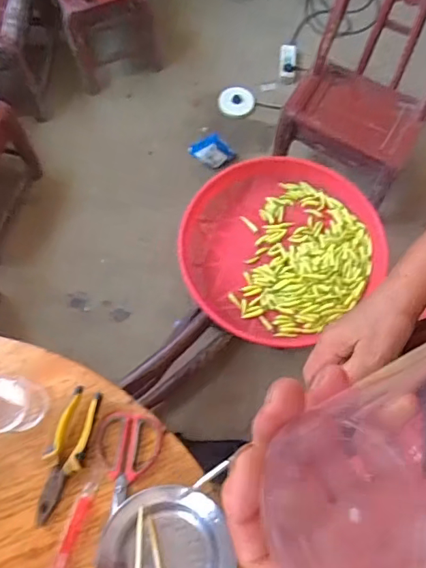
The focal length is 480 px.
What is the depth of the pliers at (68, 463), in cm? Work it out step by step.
Edge pixels: (95, 393), (46, 522)
Real span across the view ≈ 20.9 cm
Apparent span = √((95 − 46)² + (522 − 393)²) = 138 px
Distance from the camera = focal length × real span / apparent span = 480 × 20.9 / 138 = 72.7 cm
